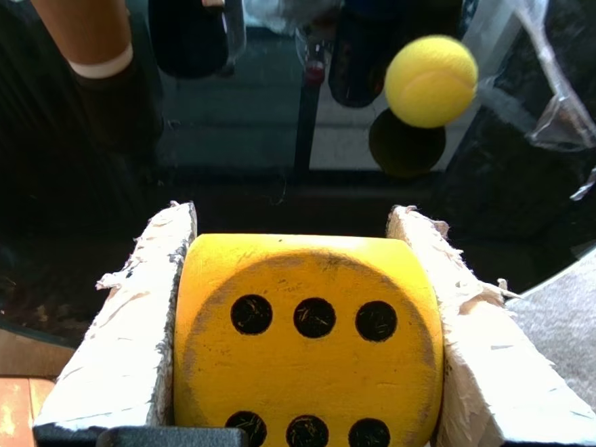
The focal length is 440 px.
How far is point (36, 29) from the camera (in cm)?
41.9
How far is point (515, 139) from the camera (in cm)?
35.0
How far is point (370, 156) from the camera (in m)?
0.34
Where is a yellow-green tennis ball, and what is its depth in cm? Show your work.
Location: (431, 80)
Edge pixels: (385, 81), (476, 81)
Apparent size = 476 - 385 = 91 px
Actual size ≈ 6.4 cm
Depth = focal length * actual size / apparent size = 440 * 6.4 / 91 = 30.9 cm
